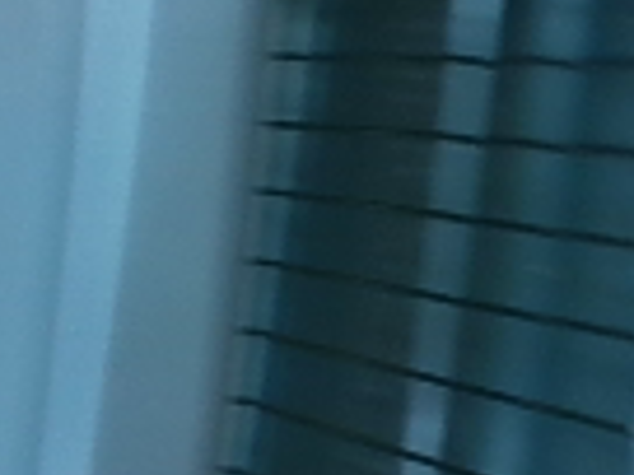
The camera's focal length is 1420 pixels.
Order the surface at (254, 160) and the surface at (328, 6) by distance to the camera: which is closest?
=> surface at (254, 160)
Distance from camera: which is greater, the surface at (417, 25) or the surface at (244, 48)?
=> surface at (417, 25)
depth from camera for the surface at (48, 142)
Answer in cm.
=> 23.0
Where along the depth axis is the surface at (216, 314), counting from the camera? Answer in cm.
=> 22.2
